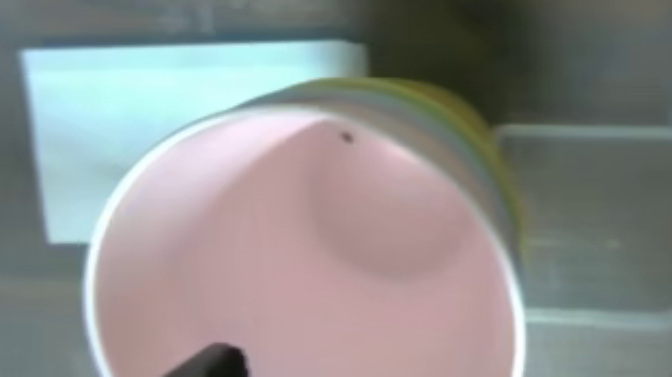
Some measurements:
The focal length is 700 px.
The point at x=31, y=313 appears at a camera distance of 29.5 cm.
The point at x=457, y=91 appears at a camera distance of 23.0 cm.
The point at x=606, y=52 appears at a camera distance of 21.5 cm.
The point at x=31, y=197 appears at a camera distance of 28.1 cm.
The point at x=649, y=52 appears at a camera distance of 21.2 cm.
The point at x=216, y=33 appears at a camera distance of 24.5 cm.
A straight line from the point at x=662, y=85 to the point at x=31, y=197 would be 23.1 cm long.
